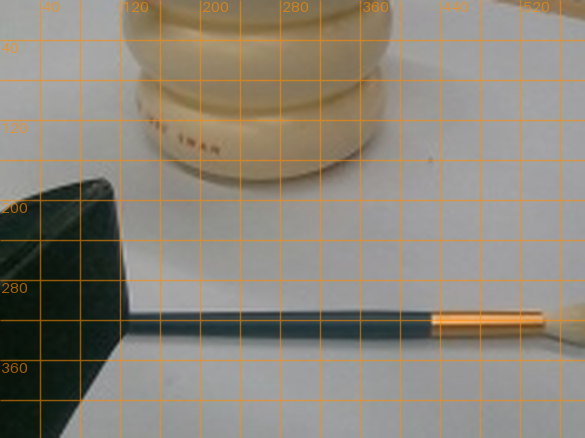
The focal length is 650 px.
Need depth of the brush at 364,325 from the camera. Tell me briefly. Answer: Close to 0.200 m.
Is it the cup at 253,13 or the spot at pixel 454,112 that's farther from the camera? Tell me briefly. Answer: My answer is the spot at pixel 454,112.
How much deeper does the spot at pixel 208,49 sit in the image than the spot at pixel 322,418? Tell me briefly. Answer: Approximately 0.035 m.
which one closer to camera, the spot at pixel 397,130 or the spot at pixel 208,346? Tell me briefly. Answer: The spot at pixel 208,346, it seems.
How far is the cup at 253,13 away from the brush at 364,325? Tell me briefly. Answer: Approximately 0.104 m.
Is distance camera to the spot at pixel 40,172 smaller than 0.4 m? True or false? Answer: True
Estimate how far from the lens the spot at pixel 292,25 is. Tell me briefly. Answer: Looks like 0.215 m.
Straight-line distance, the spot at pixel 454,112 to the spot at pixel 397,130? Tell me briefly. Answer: About 0.034 m, straight-line.
